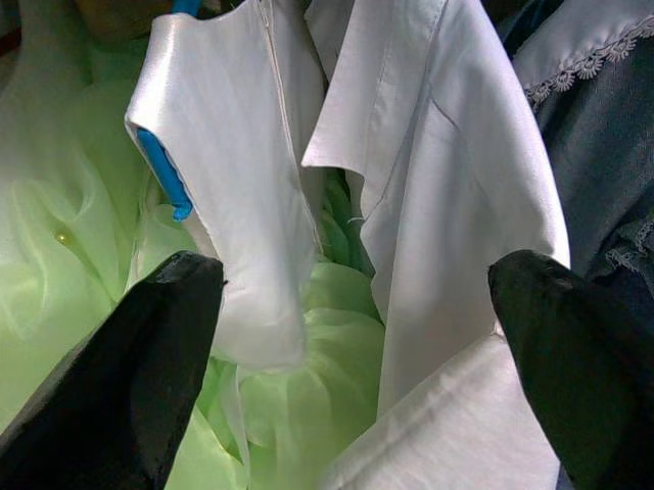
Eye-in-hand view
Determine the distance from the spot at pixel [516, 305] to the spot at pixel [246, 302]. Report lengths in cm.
Close to 18.6 cm.

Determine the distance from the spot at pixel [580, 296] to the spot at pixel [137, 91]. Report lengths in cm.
Close to 15.2 cm.

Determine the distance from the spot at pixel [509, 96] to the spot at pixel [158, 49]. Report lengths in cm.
Close to 13.3 cm.

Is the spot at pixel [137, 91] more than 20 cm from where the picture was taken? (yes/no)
No.

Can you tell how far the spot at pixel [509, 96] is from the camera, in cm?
15.6 cm, roughly.

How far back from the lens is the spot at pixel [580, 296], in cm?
Maybe 7.2 cm.

